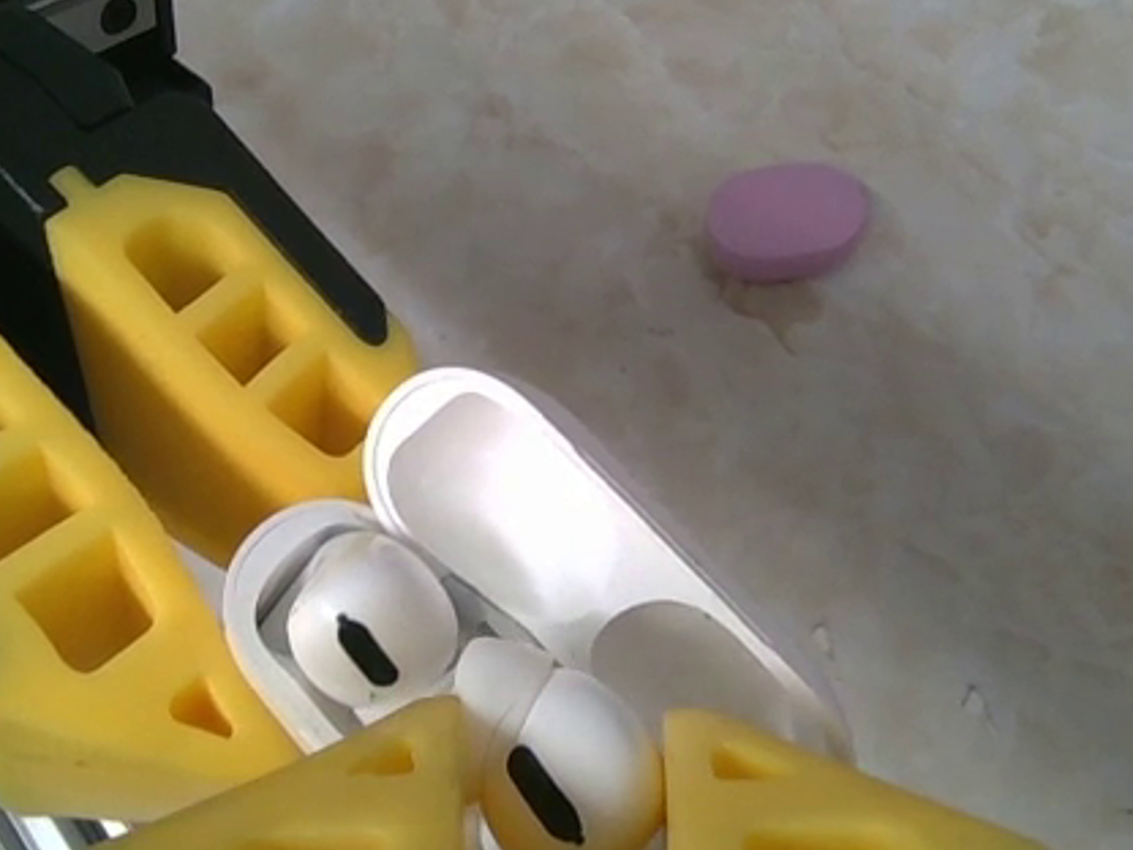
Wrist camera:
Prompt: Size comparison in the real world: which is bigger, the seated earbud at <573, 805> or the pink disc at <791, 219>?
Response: The pink disc.

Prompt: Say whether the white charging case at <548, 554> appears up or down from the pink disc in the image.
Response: Down.

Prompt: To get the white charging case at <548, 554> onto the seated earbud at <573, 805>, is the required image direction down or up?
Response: Down.

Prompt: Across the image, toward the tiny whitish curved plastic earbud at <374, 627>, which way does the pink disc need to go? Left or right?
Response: Left.

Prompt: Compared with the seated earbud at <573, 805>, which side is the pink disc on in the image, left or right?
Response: Right.

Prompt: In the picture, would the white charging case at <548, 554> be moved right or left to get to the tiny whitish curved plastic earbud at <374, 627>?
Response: Left.

